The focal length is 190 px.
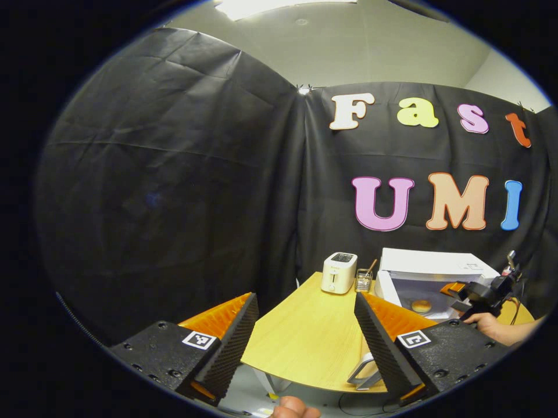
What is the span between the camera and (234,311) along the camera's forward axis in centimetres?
11.5

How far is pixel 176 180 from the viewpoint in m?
0.478

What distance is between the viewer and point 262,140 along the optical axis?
787 mm

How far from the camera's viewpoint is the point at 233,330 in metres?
0.088

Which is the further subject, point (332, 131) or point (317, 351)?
point (332, 131)

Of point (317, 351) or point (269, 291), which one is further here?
point (269, 291)

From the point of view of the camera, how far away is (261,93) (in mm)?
731

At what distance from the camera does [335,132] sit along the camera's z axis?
0.972m

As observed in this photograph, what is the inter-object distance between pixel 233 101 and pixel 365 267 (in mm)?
1096

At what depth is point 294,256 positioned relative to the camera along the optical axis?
1.033 meters

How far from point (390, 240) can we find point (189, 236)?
869 millimetres

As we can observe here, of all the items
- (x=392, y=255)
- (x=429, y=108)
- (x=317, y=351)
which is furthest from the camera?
(x=429, y=108)

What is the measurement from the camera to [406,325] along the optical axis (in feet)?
0.234

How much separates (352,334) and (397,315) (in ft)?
1.575

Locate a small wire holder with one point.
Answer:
(364, 282)

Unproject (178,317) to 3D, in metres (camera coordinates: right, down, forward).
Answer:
(-0.344, 0.388, 0.436)

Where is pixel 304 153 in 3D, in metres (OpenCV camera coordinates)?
(0.150, -0.386, 1.079)

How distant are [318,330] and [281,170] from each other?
33.31 inches
